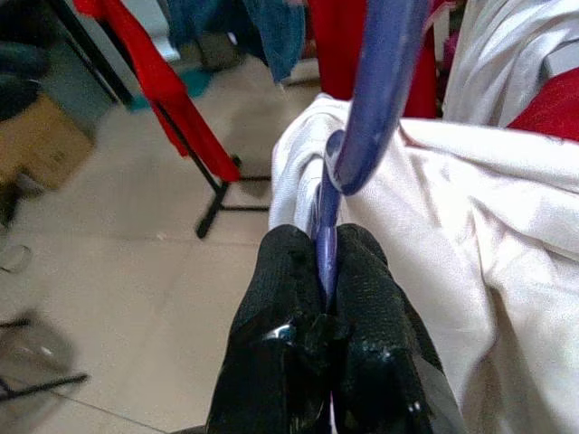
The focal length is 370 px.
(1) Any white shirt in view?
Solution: yep
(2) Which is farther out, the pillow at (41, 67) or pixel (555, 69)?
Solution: pillow not found
